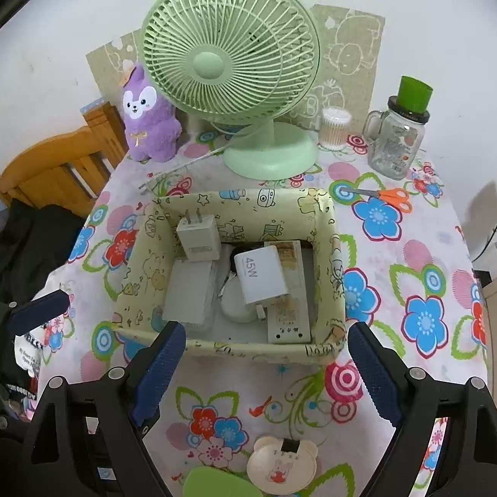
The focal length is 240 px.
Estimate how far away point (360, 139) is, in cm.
42.6
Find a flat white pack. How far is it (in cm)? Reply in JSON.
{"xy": [190, 294], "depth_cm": 24.4}
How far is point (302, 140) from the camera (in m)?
0.39
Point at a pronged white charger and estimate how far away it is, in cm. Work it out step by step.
Position in the image: (199, 241)
Edges: (194, 213), (203, 261)
Size in pixels = sqrt((203 - 194)^2 + (261 - 213)^2) = 49 px
True size: about 5.4 cm
Depth = focal length * true size / size in pixels = 240 * 5.4 / 49 = 26.4 cm
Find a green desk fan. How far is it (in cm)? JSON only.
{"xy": [268, 153], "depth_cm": 37.3}
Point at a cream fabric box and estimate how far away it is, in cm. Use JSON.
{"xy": [249, 350], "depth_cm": 15.7}
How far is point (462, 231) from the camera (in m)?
0.31
